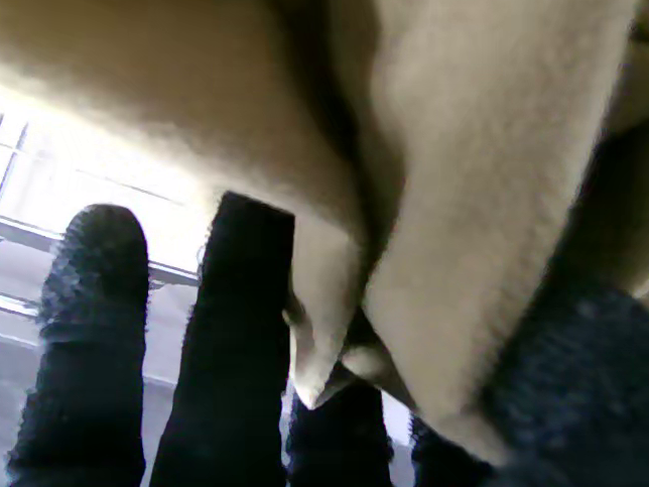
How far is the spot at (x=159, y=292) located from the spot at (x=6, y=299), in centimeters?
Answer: Estimated: 7.7 centimeters.
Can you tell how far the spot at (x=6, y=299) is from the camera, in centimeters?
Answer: About 28.9 centimeters.
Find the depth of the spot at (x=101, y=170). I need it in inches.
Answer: Looks like 11.4 inches.
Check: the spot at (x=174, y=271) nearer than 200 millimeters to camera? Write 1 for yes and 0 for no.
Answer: 0
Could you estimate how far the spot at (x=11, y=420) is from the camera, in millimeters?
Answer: Approximately 295 millimeters.
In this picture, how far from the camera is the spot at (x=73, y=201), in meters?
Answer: 0.290 meters.
